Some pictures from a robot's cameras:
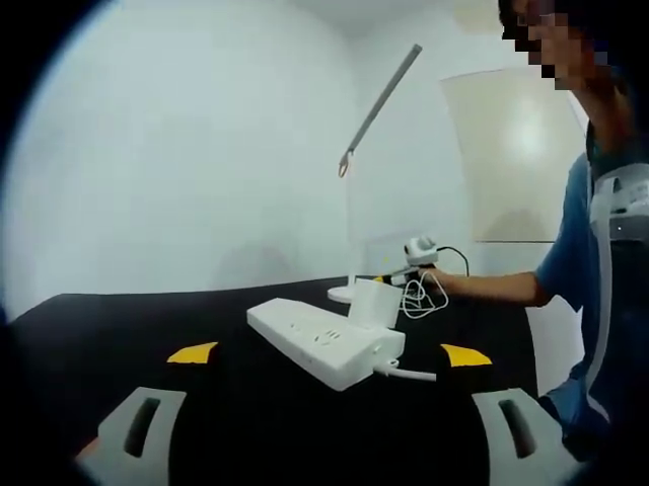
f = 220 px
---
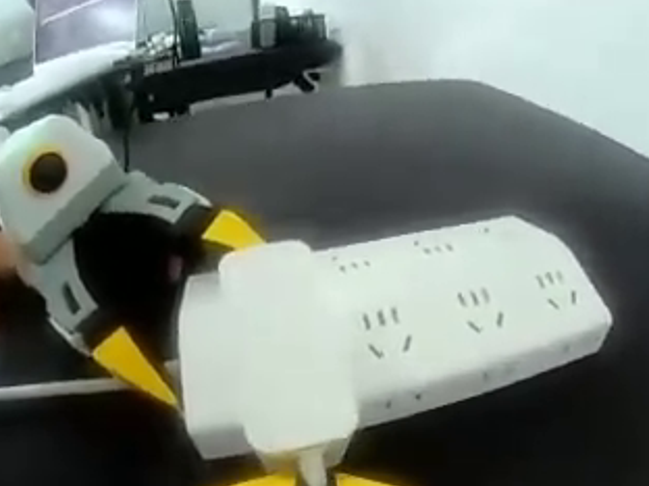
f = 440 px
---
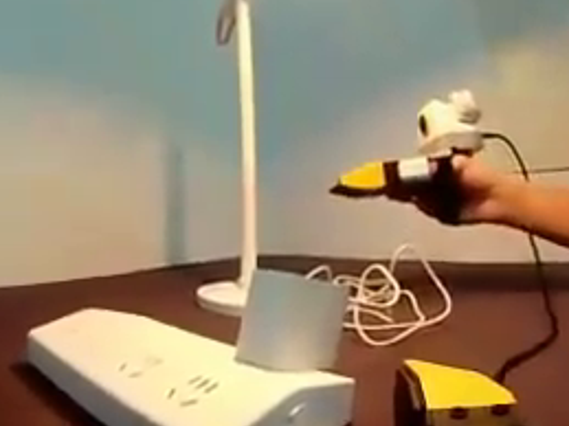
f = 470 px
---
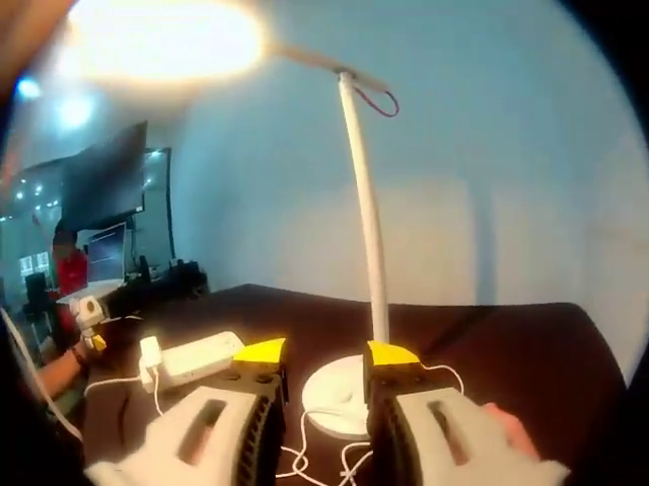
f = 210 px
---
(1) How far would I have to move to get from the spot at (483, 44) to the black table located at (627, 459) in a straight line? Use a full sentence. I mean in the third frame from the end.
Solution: A straight line from the spot at (483, 44) to the black table located at (627, 459) would be 0.738 metres long.
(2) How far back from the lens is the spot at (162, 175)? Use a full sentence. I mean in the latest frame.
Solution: The distance between the camera and the spot at (162, 175) comes out to 2.177 metres.
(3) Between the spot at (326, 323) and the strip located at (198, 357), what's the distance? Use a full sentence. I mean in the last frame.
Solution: A straight line from the spot at (326, 323) to the strip located at (198, 357) would be 0.274 metres long.
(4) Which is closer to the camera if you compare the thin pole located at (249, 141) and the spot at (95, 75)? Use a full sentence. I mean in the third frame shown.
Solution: Of the two, the thin pole located at (249, 141) and the spot at (95, 75), the one nearest the camera is the thin pole located at (249, 141).
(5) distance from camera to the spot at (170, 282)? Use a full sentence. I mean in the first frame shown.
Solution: In camera coordinates, the spot at (170, 282) has a depth of 0.458 metres.
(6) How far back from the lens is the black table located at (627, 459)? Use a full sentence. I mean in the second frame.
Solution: In camera coordinates, the black table located at (627, 459) has a depth of 0.139 metres.
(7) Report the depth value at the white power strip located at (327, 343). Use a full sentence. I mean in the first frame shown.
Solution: The distance between the camera and the white power strip located at (327, 343) comes out to 0.192 metres.
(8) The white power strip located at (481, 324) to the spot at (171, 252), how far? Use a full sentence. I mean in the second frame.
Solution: The straight-line distance between the white power strip located at (481, 324) and the spot at (171, 252) is 0.162 metres.
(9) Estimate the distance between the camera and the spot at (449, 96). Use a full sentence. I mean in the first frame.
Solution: The range from the camera to the spot at (449, 96) is 0.642 metres.
